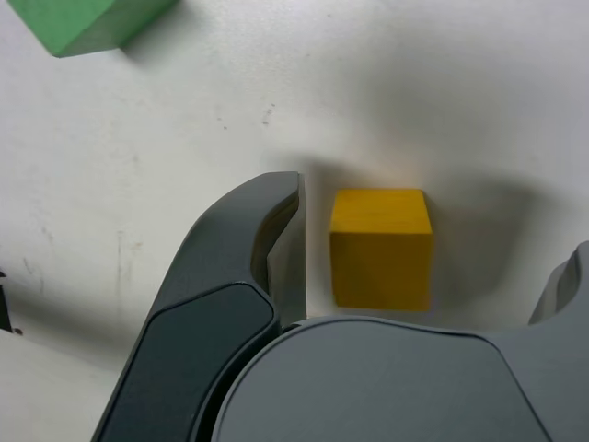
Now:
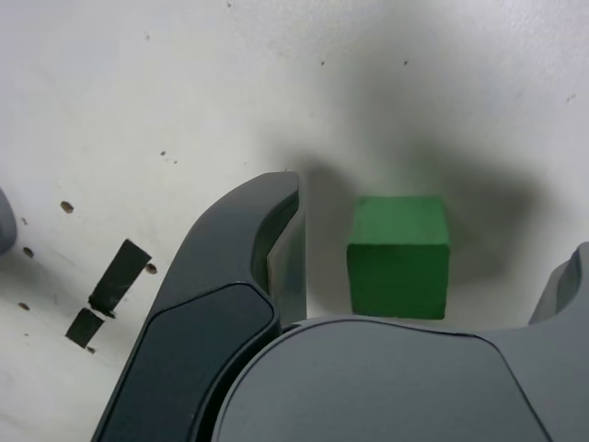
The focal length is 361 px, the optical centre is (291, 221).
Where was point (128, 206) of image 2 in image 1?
out of view
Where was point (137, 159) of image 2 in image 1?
out of view
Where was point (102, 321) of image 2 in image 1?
[5, 292]
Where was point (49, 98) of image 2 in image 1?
out of view
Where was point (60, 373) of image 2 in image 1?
[22, 382]
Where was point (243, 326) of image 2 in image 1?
on the gripper
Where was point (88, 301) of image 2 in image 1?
out of view
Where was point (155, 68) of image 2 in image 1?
out of view
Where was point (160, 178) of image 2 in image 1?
out of view
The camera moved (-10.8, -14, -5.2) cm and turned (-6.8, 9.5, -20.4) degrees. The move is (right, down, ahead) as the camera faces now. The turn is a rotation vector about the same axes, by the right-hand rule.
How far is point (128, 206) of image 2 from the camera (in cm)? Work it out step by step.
Match in image 1: out of view, so can't triangulate
Depth by eye ≈ 20.9 cm
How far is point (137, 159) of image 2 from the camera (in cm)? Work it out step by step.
Match in image 1: out of view, so can't triangulate
Depth by eye ≈ 18.9 cm
